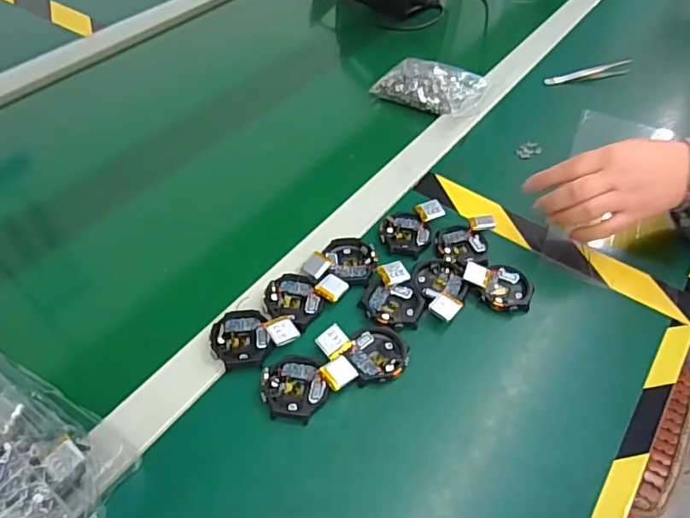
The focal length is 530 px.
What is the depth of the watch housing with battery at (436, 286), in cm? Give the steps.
Edges: (422, 264), (453, 318)
Actual span: about 5.4 cm
Span in the image = sqrt((453 - 422)^2 + (318 - 264)^2) = 62 px
Depth = focal length * actual span / span in the image = 530 * 5.4 / 62 = 46.2 cm
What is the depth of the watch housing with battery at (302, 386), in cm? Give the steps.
Edges: (260, 389), (335, 389)
Actual span: about 5.6 cm
Span in the image = 335 - 260 = 75 px
Depth = focal length * actual span / span in the image = 530 * 5.6 / 75 = 39.6 cm
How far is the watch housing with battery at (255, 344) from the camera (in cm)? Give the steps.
Edges: (209, 333), (301, 333)
Actual span: about 7.2 cm
Span in the image = 301 - 209 = 92 px
Depth = focal length * actual span / span in the image = 530 * 7.2 / 92 = 41.5 cm
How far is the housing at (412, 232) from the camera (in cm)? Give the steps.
Edges: (379, 239), (446, 214)
Actual span: about 6.7 cm
Span in the image = sqrt((446 - 379)^2 + (239 - 214)^2) = 72 px
Depth = focal length * actual span / span in the image = 530 * 6.7 / 72 = 49.3 cm
